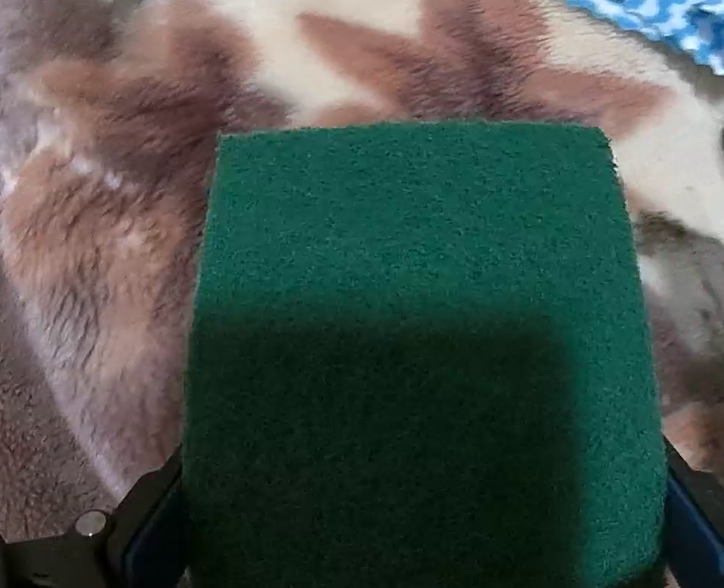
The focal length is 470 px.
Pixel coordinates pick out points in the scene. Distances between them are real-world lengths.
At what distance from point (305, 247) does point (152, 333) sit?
55mm

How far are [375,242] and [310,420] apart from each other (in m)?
0.038

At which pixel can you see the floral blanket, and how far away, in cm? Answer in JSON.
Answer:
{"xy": [283, 15], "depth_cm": 15.4}

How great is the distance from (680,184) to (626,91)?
4.7cm

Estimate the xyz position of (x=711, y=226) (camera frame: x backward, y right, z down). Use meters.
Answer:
(-0.142, 0.134, -0.027)

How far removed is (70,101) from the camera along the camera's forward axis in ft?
0.392

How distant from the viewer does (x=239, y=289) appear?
9.5 centimetres

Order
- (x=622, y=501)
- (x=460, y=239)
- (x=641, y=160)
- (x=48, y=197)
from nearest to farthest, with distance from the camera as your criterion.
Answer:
(x=622, y=501) → (x=460, y=239) → (x=48, y=197) → (x=641, y=160)

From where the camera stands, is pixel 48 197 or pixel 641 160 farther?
pixel 641 160

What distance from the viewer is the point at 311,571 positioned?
74 millimetres

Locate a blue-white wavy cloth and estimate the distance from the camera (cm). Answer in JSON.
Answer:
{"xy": [707, 7], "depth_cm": 13.2}

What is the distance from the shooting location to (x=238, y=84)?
0.460 feet

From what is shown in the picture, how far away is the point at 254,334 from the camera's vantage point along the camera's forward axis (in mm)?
91

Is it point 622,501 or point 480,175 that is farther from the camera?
point 480,175

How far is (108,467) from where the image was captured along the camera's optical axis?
0.364 feet

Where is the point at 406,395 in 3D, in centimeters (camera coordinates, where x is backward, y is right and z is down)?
(-8.4, 0.8, 1.9)

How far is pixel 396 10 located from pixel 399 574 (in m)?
0.191

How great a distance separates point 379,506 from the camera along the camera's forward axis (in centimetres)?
7.7

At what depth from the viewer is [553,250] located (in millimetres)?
90
